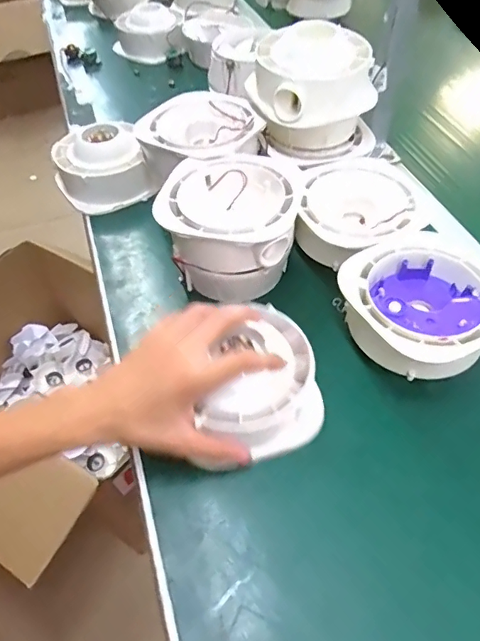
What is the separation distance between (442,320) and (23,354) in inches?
43.30

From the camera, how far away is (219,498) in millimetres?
417

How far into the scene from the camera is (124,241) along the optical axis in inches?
24.07

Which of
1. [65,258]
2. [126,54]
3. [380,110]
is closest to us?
[380,110]

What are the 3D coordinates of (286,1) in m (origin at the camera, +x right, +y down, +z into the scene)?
(0.098, -0.668, 1.024)

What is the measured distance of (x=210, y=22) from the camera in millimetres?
932

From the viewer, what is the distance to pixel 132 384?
36.5 centimetres

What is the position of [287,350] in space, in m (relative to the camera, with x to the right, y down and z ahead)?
(0.040, 0.026, 0.417)

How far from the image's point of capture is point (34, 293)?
1.131 meters

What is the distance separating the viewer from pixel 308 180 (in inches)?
21.64

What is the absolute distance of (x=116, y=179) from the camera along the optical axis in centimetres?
62.8

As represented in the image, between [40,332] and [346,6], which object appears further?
[40,332]

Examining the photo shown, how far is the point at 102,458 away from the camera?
1.044 metres

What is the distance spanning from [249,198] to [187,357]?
21.2 centimetres

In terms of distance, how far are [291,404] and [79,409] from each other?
0.164 metres

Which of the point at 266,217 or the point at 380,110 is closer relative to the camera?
the point at 266,217

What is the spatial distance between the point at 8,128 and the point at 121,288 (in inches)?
84.45

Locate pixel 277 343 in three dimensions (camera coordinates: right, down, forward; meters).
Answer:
(0.032, 0.020, 0.415)

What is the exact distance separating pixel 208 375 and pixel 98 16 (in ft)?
3.362

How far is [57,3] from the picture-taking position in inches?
43.41

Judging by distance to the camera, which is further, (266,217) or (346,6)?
(346,6)

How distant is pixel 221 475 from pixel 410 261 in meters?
0.269

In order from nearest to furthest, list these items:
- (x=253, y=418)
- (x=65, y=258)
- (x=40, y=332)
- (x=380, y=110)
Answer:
(x=253, y=418), (x=380, y=110), (x=65, y=258), (x=40, y=332)
